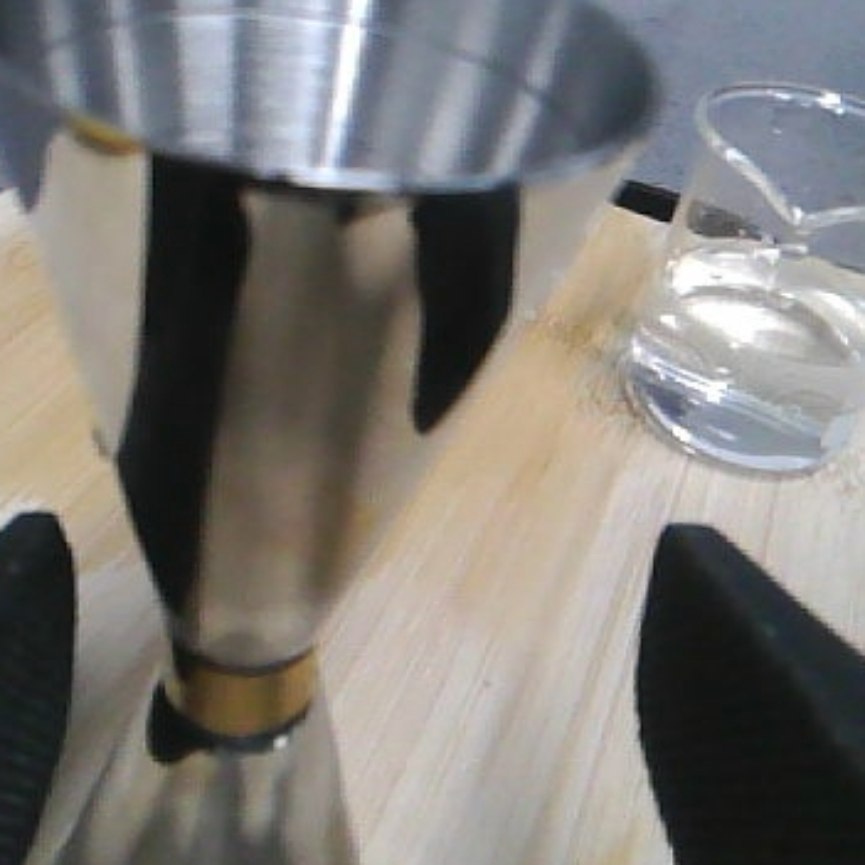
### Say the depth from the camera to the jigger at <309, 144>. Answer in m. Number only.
0.094

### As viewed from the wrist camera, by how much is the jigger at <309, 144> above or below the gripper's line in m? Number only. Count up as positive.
0.047

